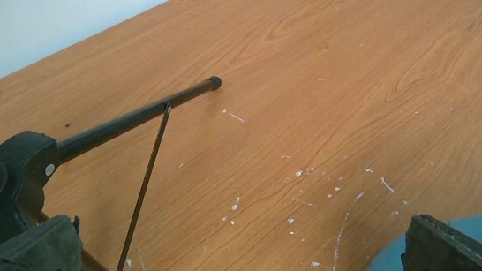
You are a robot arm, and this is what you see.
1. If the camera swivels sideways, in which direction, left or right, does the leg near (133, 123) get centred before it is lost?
left
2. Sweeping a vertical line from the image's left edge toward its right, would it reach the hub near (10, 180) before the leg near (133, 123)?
yes
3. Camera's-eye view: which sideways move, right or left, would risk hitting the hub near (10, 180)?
left
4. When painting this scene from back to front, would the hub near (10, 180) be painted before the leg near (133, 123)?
no
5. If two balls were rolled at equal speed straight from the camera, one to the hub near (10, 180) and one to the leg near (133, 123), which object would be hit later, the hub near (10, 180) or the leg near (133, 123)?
the leg
